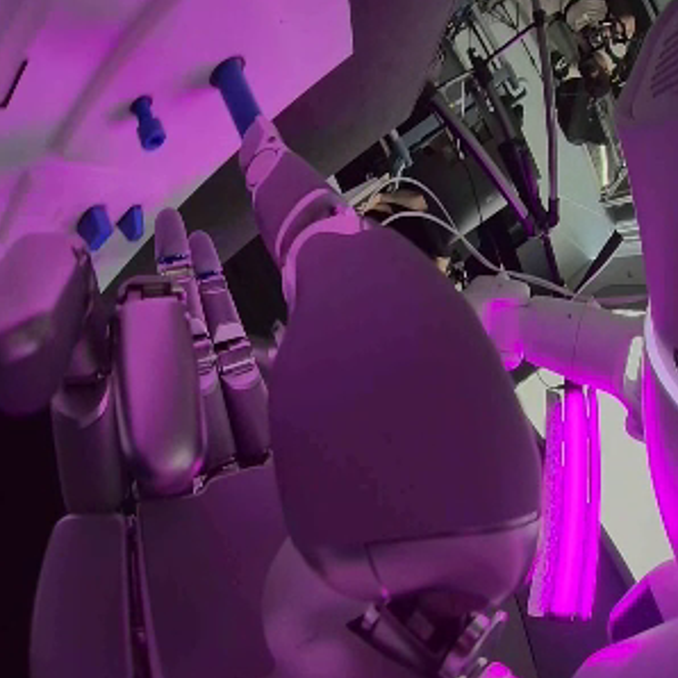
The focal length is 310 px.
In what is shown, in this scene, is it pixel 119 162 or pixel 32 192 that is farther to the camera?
pixel 119 162

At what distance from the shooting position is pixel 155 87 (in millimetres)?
106

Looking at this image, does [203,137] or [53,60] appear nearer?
[53,60]

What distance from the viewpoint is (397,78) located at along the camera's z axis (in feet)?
1.103

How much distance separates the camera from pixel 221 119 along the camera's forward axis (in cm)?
17.4

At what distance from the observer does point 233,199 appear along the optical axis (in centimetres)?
34.6

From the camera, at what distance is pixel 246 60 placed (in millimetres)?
139

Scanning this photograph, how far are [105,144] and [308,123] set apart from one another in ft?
0.753

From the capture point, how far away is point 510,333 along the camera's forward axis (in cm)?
44.7

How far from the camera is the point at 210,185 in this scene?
0.263 meters

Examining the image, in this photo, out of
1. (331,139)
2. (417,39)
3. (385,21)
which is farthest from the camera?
(331,139)

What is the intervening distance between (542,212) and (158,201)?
2.422ft

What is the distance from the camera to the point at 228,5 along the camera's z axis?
3.79 inches

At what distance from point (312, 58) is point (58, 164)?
18.1cm

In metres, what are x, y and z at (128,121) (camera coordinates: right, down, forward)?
(-0.104, -0.085, 0.111)

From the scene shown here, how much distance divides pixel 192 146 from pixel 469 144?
58.1 cm

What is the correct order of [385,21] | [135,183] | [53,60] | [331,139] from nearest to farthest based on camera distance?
[53,60] < [135,183] < [385,21] < [331,139]

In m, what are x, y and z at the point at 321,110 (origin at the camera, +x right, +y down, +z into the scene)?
(-0.013, -0.193, 0.286)

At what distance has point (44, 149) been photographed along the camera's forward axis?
0.280 ft

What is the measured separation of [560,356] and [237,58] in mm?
477

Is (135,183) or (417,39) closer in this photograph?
(135,183)

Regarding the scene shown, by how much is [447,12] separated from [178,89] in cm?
28.9

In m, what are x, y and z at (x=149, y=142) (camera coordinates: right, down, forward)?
(-0.087, -0.072, 0.110)
